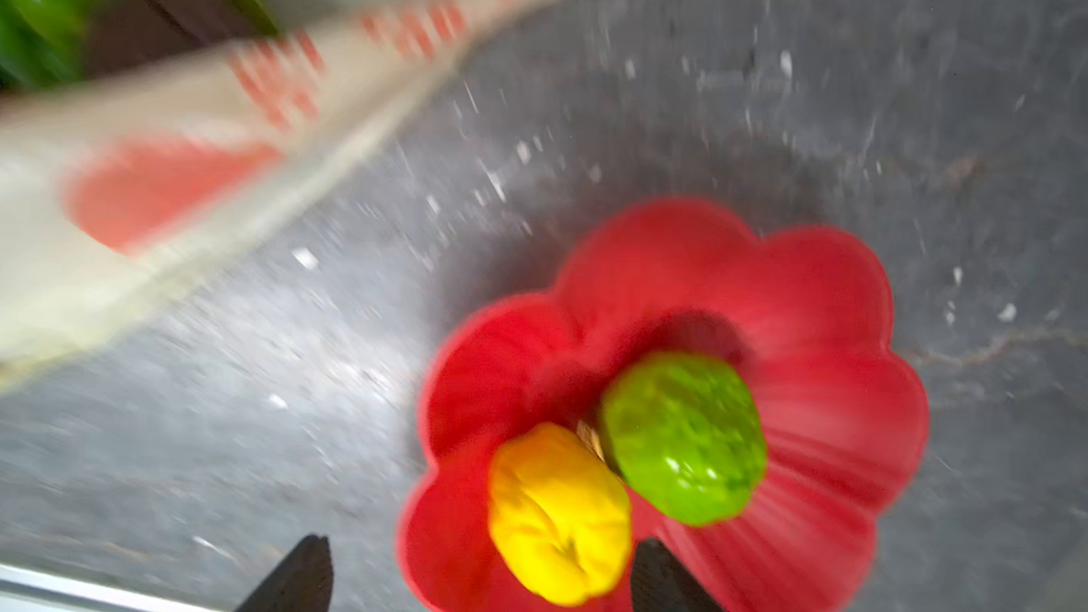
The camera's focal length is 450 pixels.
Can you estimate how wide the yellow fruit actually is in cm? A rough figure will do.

~6 centimeters

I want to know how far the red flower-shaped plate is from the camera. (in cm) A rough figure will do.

~22 centimeters

